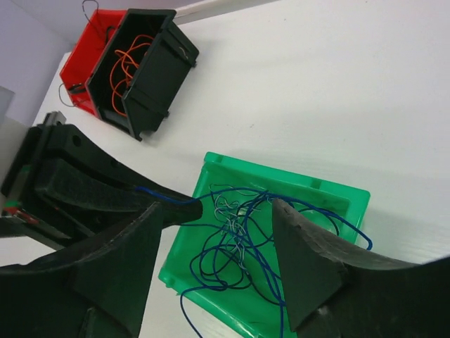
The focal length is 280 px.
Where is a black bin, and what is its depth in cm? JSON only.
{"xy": [151, 67], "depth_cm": 37.7}
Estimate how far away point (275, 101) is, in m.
0.33
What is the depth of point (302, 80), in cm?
32.0
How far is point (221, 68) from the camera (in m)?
0.40
